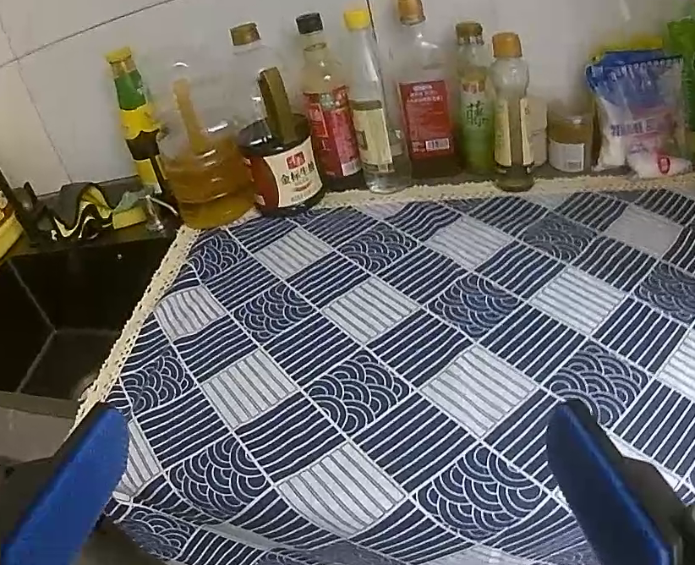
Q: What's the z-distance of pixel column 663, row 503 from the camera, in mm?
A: roughly 77 mm
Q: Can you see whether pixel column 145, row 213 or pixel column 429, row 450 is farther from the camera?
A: pixel column 145, row 213
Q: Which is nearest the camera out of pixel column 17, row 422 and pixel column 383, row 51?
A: pixel column 17, row 422
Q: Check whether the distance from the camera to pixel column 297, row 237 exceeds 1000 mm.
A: nope
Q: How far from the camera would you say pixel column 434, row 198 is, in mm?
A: roughly 661 mm
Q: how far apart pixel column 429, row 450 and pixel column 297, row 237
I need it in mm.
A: roughly 350 mm
